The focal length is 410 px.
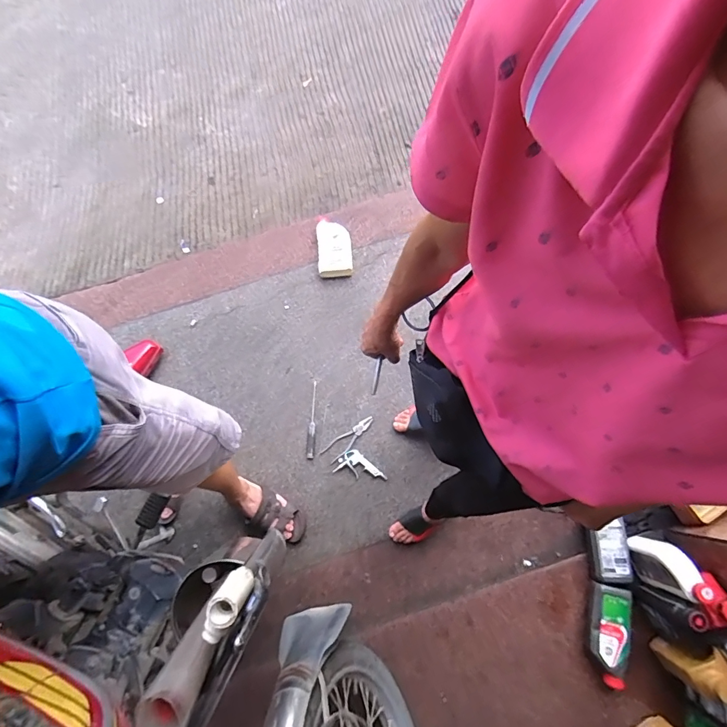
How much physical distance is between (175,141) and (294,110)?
1.887 ft

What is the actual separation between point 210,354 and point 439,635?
1.124m

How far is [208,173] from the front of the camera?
71.16 inches

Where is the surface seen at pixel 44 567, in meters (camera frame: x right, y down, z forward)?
(-0.659, 0.422, 0.850)

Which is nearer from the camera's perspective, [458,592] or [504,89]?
[504,89]

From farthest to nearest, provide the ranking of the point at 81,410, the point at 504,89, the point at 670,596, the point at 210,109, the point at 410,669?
the point at 210,109, the point at 410,669, the point at 670,596, the point at 81,410, the point at 504,89

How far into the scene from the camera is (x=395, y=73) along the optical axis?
6.698 feet

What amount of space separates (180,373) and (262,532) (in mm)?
610

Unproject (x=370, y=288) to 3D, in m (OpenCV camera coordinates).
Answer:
(0.023, -0.269, 1.477)

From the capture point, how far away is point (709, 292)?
199 millimetres

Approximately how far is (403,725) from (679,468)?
1.120 m

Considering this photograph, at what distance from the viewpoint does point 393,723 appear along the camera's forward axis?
1024 mm

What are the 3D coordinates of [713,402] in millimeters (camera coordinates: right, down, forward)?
(200, 22, 235)

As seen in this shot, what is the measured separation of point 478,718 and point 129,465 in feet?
3.822

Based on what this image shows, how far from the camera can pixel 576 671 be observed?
1.141 metres

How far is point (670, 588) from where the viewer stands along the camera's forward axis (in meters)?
1.025

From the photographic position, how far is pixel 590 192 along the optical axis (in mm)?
183

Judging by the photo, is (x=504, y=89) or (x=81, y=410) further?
(x=81, y=410)

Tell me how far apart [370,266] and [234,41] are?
157.9 cm

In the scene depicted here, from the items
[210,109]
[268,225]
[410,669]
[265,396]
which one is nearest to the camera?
[410,669]

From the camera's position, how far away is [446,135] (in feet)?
0.825

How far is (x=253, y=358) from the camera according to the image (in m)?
1.424

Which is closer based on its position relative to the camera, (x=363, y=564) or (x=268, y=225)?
(x=363, y=564)
